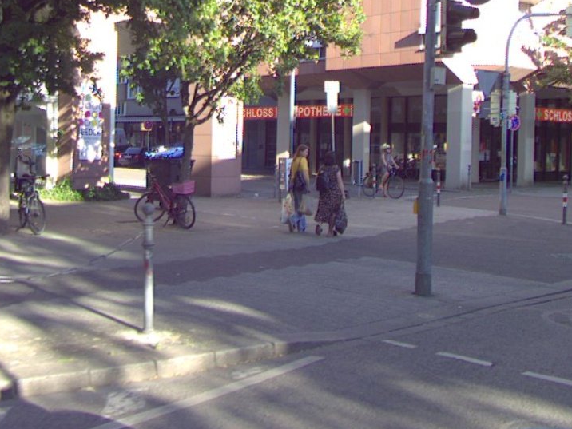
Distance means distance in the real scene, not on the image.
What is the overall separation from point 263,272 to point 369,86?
28499 millimetres

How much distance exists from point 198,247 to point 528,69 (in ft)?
87.7

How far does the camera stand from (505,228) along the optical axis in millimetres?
16207

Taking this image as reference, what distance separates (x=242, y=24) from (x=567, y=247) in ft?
25.2

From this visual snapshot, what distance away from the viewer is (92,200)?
19.8 meters

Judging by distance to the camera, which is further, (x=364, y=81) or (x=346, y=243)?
(x=364, y=81)

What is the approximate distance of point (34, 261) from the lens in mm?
10220

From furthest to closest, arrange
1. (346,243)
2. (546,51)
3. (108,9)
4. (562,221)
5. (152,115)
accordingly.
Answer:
(152,115)
(546,51)
(562,221)
(346,243)
(108,9)

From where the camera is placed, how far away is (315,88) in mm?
45336

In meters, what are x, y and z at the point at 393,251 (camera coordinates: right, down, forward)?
(1.59, 0.52, 12.77)

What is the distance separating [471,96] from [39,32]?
79.1ft

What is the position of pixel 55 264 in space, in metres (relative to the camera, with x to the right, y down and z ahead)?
(-2.97, 0.64, 9.96)

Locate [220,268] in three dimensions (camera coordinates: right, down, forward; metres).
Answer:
(-0.87, 0.67, 10.18)

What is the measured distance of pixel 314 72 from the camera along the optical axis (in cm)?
3804

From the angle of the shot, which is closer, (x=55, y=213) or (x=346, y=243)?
(x=346, y=243)

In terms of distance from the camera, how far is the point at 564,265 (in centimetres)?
1173

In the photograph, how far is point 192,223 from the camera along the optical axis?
15788 mm

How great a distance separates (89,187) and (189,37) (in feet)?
31.8

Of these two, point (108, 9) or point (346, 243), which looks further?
point (346, 243)

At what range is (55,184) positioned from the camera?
2127cm

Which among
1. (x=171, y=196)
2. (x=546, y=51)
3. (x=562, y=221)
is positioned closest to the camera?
(x=171, y=196)

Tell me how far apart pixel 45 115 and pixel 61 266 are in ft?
42.7

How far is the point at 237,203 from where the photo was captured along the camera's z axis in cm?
2131
